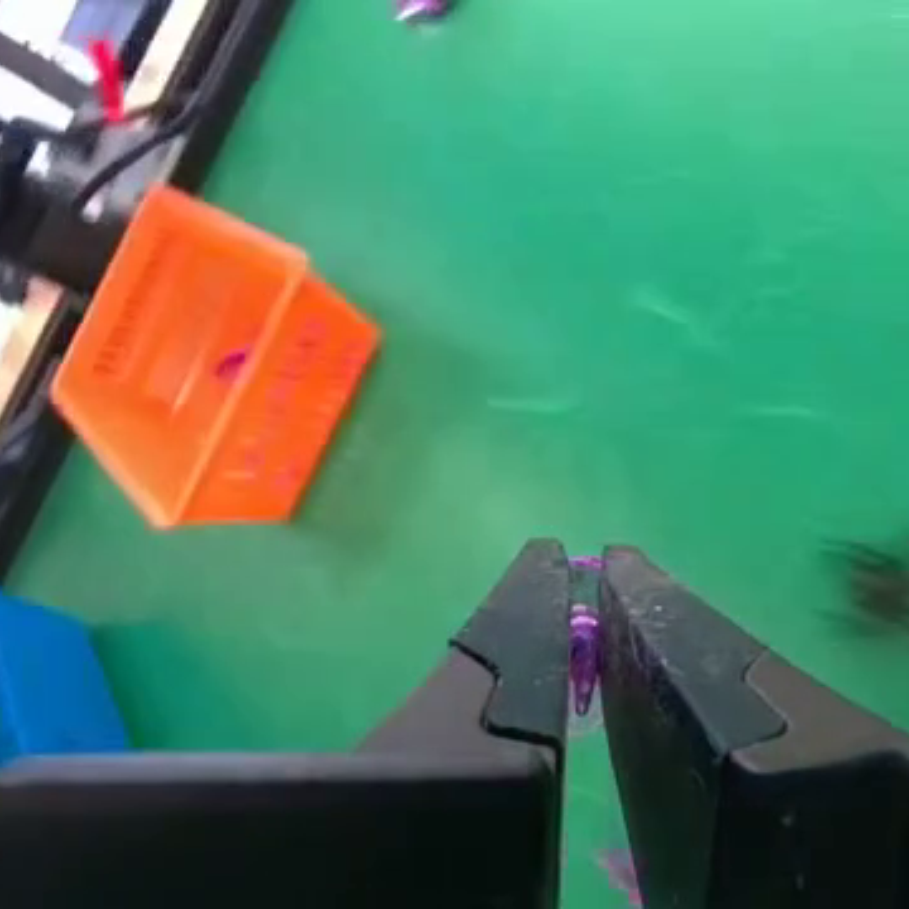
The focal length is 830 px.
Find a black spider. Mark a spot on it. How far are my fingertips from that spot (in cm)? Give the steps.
Where the fingertips would meet: at (603, 589), depth ≈ 10.9 cm
Black spider: at (890, 589), depth ≈ 20.0 cm
Forward = object depth − fingertip depth = 20.0 − 10.9 = 9.1 cm
Right of the fingertips ≈ 7.9 cm
Down from the fingertips ≈ 1.6 cm
Straight-line distance = √(forward² + right² + down²) = √(9.1² + 7.9² + 1.6²) = 12.2 cm
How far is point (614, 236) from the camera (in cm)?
28.4
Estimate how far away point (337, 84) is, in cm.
42.8
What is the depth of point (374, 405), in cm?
33.5
